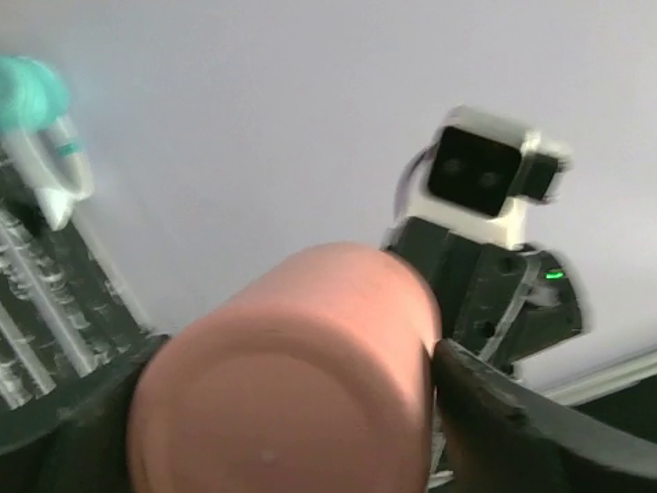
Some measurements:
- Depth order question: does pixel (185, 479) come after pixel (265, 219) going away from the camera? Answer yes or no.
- no
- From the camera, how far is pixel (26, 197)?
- 61.3 centimetres
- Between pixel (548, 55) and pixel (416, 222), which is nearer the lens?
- pixel (416, 222)
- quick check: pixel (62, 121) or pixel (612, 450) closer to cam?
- pixel (612, 450)
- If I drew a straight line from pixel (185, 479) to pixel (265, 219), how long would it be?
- 68.9 centimetres
